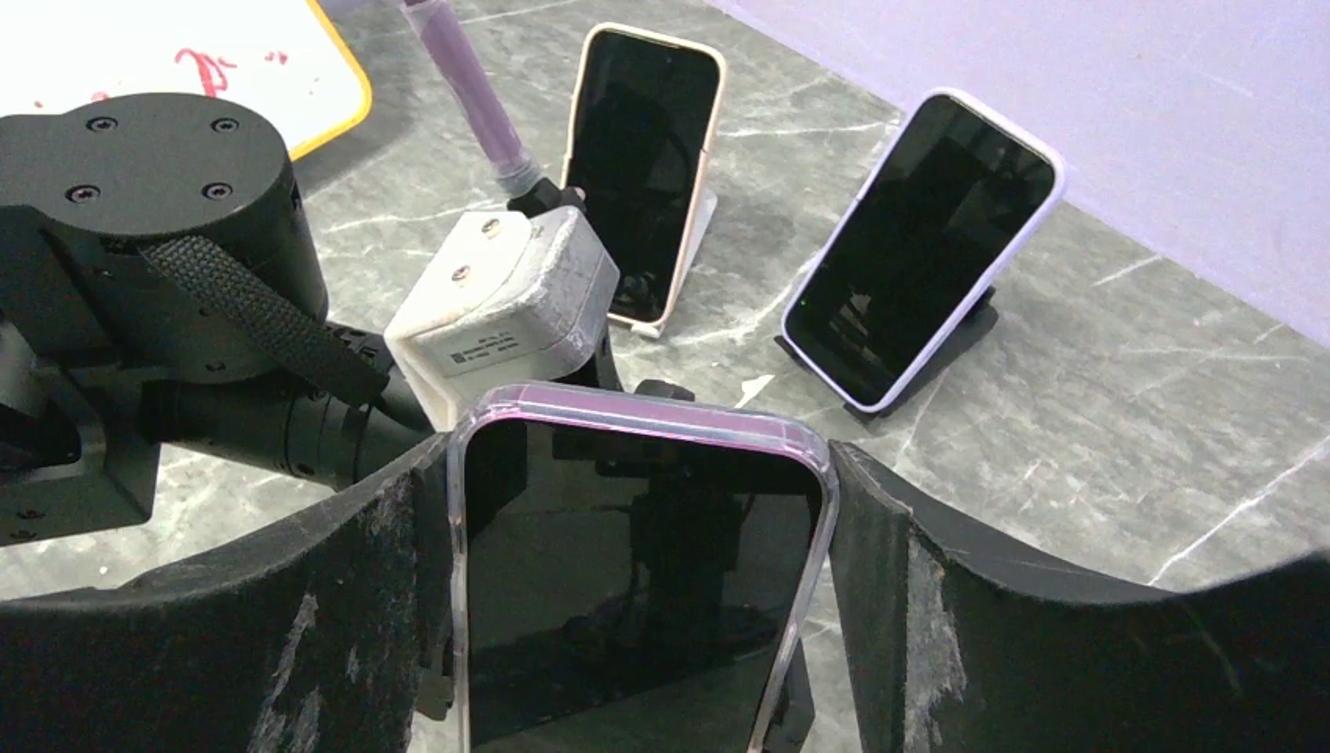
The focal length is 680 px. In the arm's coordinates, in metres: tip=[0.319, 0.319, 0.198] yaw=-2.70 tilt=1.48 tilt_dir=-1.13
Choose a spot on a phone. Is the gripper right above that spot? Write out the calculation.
Phone: at (957, 196)
Spot straight below the gripper: (651, 458)
Gap right in the image ≈ 0.132 m
Gap up in the image ≈ 0.167 m
Image right, in the arm's axes = (cos(yaw), sin(yaw)) = (cos(-2.70), sin(-2.70)) = (-0.904, -0.427)
Image up, in the arm's axes = (-sin(yaw), cos(yaw)) = (0.427, -0.904)
Move = gap right × image right + gap up × image up = 0.132 × (-0.904, -0.427) + 0.167 × (0.427, -0.904) = (-0.048, -0.207) m
New position = tip + move = (0.319, 0.319) + (-0.048, -0.207) = (0.271, 0.112) m
Distance to move = √((-0.048)² + (-0.207)²) = 0.212 m
Lined up (within 0.02 m)? 0.212 ≥ 0.02, so no
